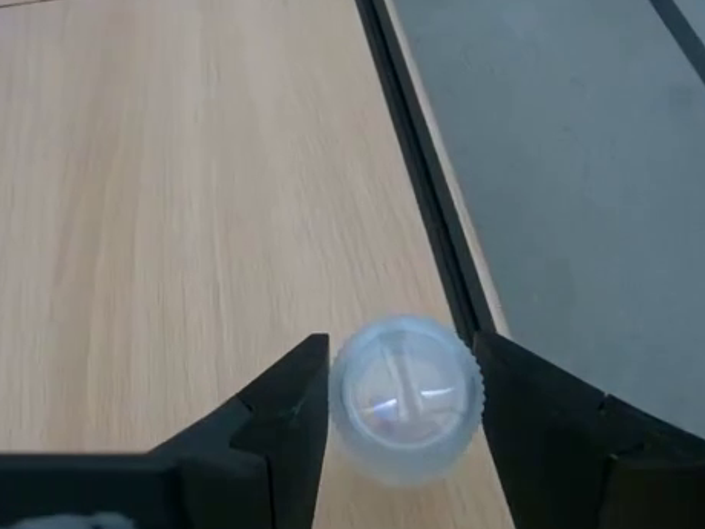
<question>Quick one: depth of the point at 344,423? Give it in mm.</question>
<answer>Estimated at 95 mm.</answer>
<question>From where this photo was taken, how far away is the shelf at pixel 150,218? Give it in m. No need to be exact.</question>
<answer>0.20 m.</answer>
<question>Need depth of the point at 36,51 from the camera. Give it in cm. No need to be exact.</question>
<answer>The point at 36,51 sits about 23 cm away.</answer>
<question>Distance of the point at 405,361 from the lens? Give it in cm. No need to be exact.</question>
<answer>Its depth is about 10 cm.</answer>
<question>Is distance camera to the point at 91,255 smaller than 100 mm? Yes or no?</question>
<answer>no</answer>
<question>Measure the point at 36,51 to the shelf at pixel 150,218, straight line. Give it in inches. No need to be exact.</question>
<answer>It comes to 4 in.</answer>
